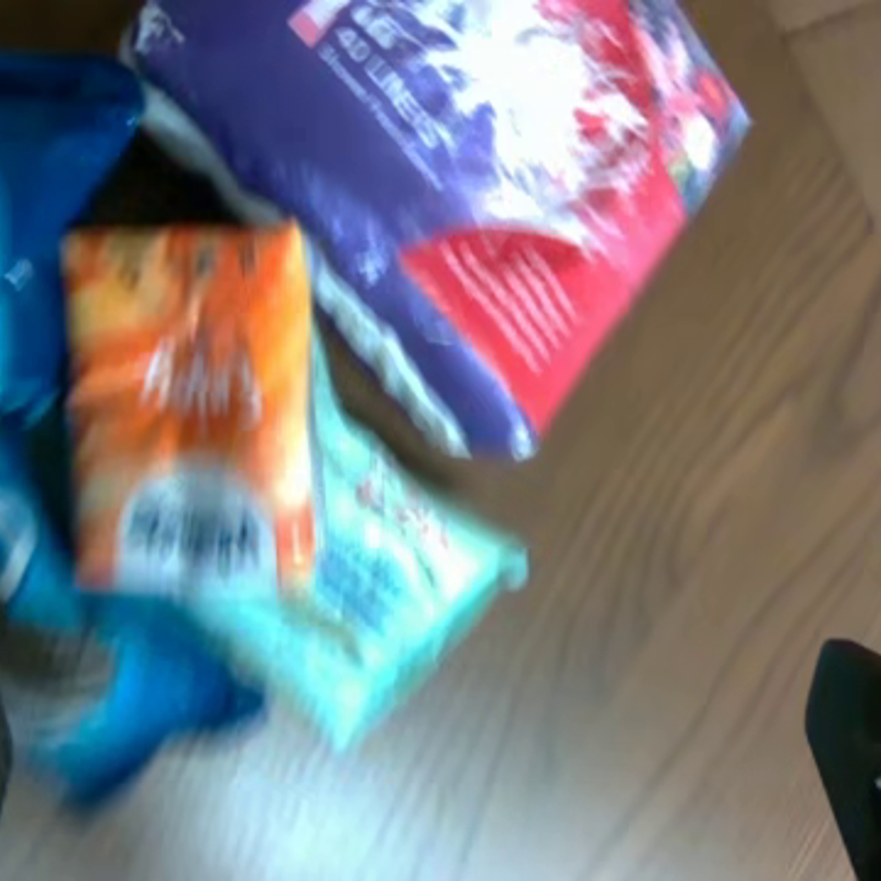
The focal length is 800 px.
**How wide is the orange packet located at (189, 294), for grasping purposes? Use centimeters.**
Around 5.0 cm across.

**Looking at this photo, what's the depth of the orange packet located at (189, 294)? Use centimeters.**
I'd say 16.3 cm.

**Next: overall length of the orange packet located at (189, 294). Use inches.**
It's about 3.0 in long.

